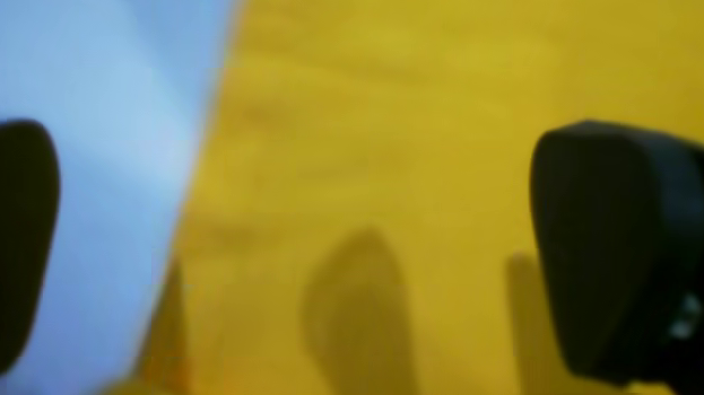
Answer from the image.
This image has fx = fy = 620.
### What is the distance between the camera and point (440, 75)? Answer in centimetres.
about 19.7 centimetres

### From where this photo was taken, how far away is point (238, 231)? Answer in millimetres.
about 185 millimetres

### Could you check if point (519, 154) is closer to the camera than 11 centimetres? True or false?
false

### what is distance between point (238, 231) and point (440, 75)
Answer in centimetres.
about 8.0 centimetres

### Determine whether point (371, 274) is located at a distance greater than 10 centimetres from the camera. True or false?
true

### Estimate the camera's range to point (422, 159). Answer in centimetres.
about 18.9 centimetres

